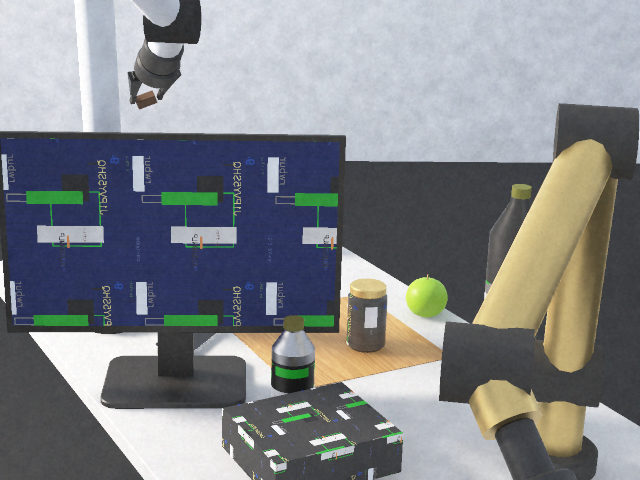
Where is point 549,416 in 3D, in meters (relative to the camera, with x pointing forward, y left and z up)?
(1.574, -0.309, -0.237)

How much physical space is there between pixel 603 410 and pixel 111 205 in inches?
31.79

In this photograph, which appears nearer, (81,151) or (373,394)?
(81,151)

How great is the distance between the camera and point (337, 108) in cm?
556.3

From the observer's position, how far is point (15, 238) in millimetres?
1739

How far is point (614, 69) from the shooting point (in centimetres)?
558.9

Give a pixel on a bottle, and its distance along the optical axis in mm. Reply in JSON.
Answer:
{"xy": [292, 359], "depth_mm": 1700}

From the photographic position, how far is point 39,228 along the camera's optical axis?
173.6cm

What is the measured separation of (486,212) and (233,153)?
10.967 feet

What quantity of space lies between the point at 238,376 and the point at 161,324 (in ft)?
0.495

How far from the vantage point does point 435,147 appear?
18.569ft

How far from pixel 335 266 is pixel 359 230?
290.9 centimetres

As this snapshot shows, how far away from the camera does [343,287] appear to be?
88.22 inches

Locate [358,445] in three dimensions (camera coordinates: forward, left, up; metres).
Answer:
(1.552, -0.051, -0.273)

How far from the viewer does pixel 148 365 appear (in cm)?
187.5

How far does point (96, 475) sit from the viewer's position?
2886 millimetres

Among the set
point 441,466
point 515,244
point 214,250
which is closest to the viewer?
point 515,244

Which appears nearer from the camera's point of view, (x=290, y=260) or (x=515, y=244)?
(x=515, y=244)

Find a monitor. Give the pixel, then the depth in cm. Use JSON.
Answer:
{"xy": [171, 247], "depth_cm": 175.7}
